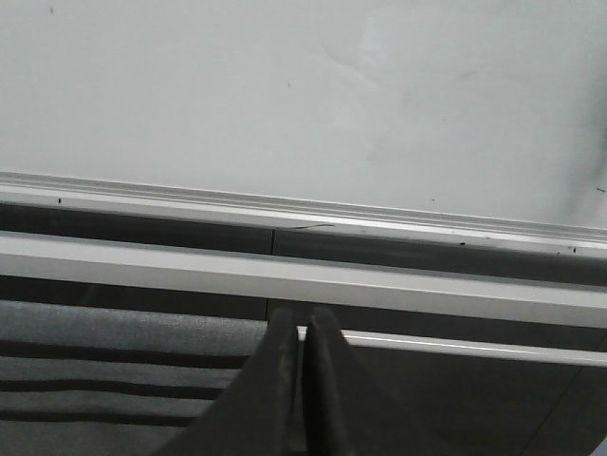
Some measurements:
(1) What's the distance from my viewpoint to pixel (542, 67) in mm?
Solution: approx. 211 mm
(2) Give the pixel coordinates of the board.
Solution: (303, 95)
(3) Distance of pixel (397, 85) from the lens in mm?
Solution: approx. 217 mm
